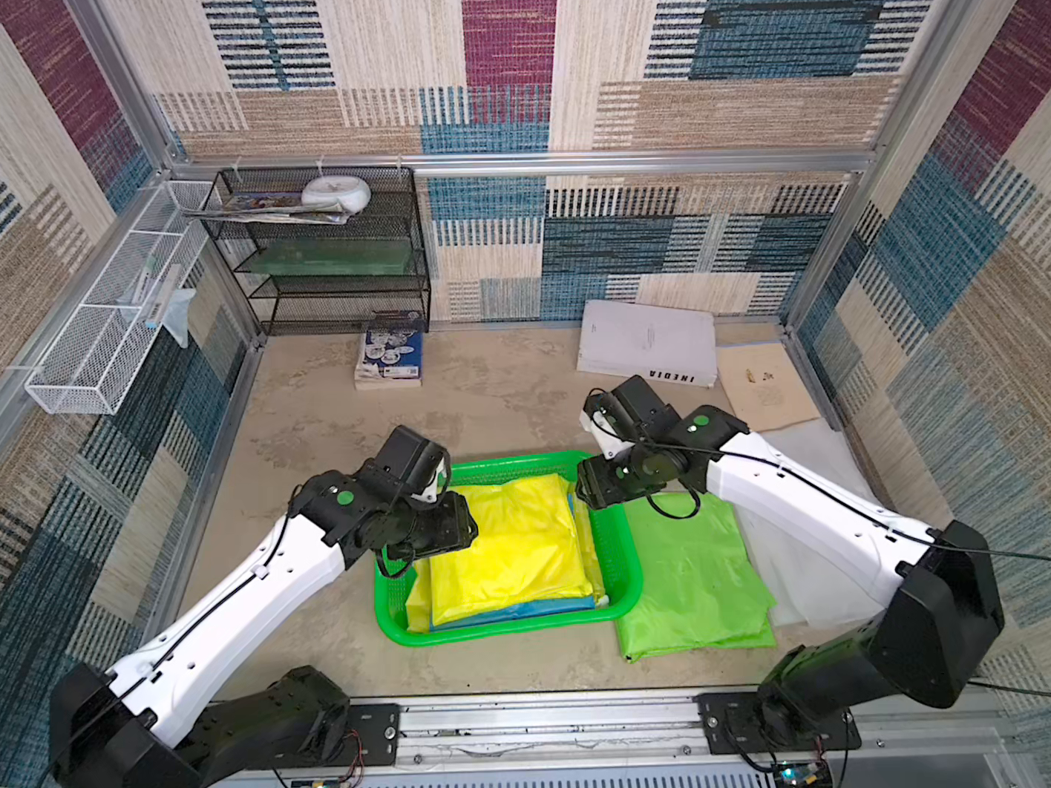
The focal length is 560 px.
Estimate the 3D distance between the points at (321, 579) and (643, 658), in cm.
52.9
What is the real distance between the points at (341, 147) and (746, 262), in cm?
81.2
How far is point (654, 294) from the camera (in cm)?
121.9
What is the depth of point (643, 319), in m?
1.19
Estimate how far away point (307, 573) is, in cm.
47.2
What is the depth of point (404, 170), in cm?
93.9
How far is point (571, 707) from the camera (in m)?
0.78
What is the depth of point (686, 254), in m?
1.15
